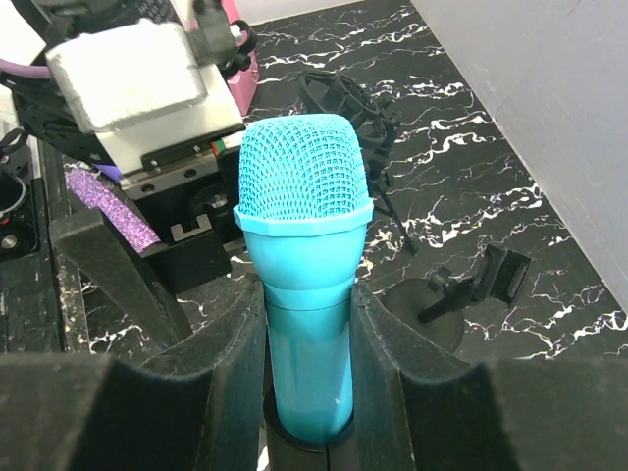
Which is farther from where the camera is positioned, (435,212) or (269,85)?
(269,85)

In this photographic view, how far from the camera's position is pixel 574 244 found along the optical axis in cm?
57.9

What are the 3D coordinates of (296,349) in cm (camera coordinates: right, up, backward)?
(-0.6, -4.0, -14.1)

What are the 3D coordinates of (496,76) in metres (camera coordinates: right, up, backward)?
(0.304, 0.273, -0.638)

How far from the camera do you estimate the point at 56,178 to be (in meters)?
0.597

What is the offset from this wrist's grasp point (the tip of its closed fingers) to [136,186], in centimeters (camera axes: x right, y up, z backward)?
(-7.8, 4.3, -2.2)

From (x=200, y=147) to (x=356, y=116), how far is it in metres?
0.183

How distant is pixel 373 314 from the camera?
0.353 feet

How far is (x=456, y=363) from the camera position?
75 mm

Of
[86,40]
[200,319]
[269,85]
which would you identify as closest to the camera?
[86,40]

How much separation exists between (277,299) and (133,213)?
477 millimetres

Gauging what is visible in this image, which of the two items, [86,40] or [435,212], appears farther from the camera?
[435,212]

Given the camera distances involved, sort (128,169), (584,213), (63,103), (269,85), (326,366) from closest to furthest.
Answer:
1. (326,366)
2. (128,169)
3. (63,103)
4. (584,213)
5. (269,85)

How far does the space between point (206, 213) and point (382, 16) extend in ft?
2.406

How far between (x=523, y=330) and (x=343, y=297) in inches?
19.18

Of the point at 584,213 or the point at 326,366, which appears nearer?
the point at 326,366

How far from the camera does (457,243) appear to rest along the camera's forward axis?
57.3 cm

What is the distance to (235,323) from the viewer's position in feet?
0.329

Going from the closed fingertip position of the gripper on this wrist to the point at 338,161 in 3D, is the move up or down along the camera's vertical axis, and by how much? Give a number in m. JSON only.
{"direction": "up", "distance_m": 0.044}

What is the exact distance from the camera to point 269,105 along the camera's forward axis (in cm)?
66.5

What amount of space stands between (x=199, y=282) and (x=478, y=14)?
0.661 meters

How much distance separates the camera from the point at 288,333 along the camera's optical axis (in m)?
0.139

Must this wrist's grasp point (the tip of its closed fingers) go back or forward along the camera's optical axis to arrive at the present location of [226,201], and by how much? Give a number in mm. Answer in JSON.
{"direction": "forward", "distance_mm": 57}

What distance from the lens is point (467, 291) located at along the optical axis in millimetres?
358

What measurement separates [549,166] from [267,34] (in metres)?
0.554

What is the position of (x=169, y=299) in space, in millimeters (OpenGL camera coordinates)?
(-74, -31, -196)

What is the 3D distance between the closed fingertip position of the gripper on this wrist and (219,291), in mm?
407
